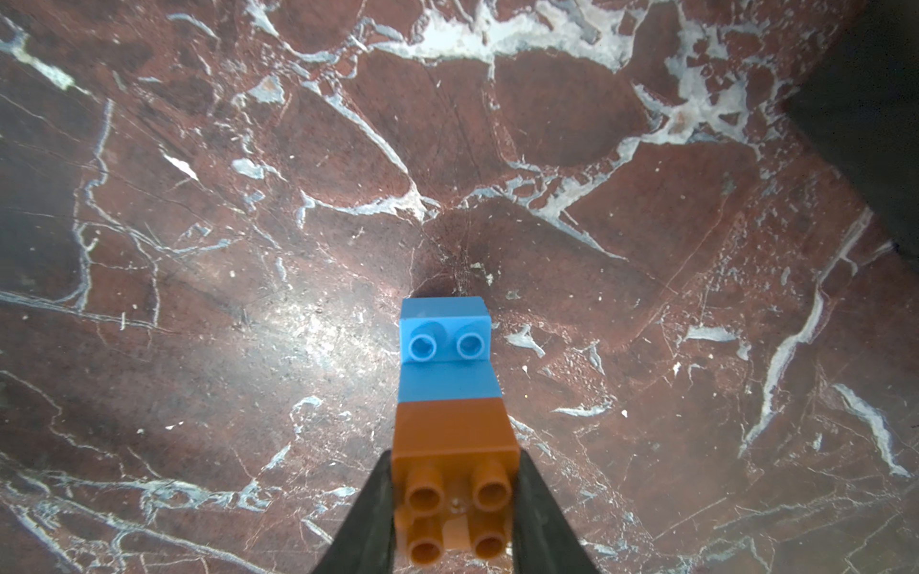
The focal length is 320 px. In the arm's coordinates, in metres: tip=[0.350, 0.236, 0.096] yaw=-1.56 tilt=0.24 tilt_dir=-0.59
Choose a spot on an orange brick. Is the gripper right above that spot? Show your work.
Orange brick: pixel (450, 424)
Going straight down, the gripper lands at: (454, 465)
Error right in the picture ≈ -0.002 m
Error up in the picture ≈ 0.017 m
Picture right, in the arm's axes = (cos(yaw), sin(yaw)) = (cos(-1.56), sin(-1.56)) = (0.011, -1.000)
Picture up, in the arm's axes = (-sin(yaw), cos(yaw)) = (1.000, 0.011)
Move = error right · picture right + error up · picture up = -0.002 · (0.011, -1.000) + 0.017 · (1.000, 0.011) = (0.017, 0.002) m
Target = tip + move = (0.350, 0.236) + (0.017, 0.002) = (0.367, 0.238) m
Distance to move = √(0.017² + 0.002²) = 0.017 m
Lined up (within 0.02 m)? 0.017 < 0.02, so yes
